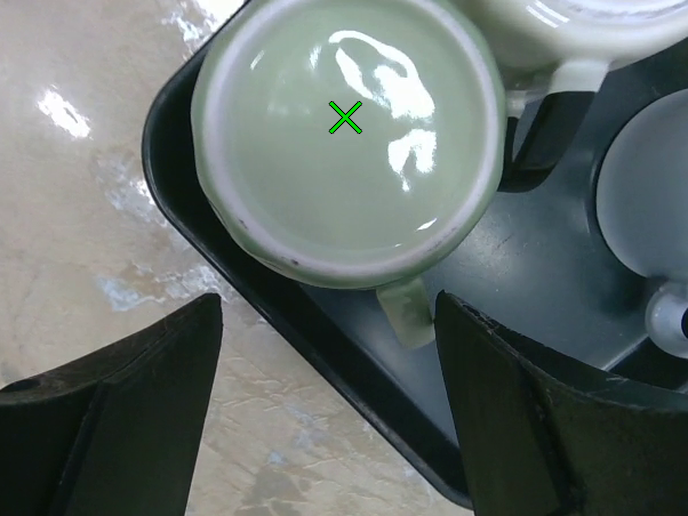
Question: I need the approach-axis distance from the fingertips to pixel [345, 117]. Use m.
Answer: 0.010 m

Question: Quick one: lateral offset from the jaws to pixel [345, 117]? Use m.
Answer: 0.005 m right

